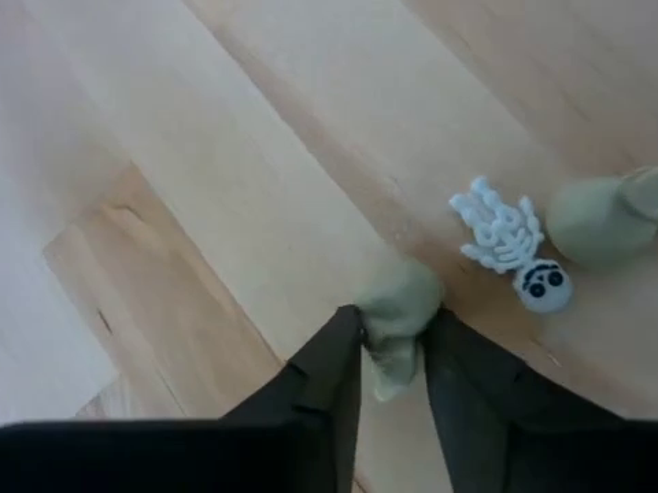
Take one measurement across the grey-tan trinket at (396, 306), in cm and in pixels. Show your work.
True size ≈ 2.9 cm
Edge pixels: (374, 369), (414, 259)
Apparent size = √((414 − 374)² + (369 − 259)²) = 117 px
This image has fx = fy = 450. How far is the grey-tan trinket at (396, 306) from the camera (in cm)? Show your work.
Depth = focal length × true size ÷ apparent size = 450 × 2.9 ÷ 117 = 11.2 cm
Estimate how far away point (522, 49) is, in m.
0.11
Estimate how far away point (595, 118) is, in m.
0.11
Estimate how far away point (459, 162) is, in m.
0.12
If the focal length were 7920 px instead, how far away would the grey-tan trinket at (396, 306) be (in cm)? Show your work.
Depth = focal length × true size ÷ apparent size = 7920 × 2.9 ÷ 117 = 196.3 cm
